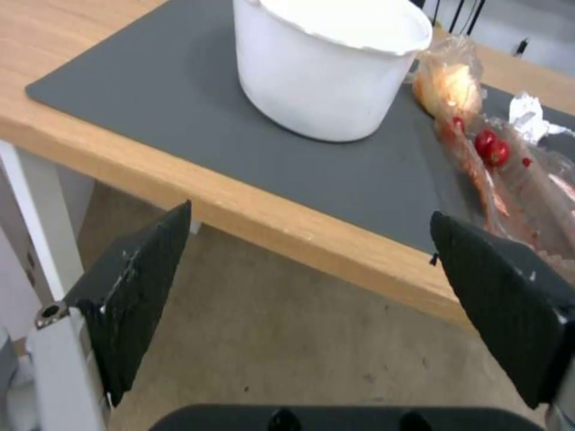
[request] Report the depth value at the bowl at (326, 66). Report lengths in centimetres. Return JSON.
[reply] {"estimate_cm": 25.2}
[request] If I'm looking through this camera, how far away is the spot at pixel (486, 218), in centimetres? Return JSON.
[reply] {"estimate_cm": 28.4}
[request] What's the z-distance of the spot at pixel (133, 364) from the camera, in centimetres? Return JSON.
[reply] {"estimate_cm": 8.1}
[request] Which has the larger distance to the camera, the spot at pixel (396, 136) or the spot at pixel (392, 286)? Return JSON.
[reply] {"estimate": "spot at pixel (396, 136)"}
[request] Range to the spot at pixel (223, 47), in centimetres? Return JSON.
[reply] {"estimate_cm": 38.7}
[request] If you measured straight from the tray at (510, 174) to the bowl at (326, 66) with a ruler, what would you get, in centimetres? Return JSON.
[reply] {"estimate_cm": 24.4}
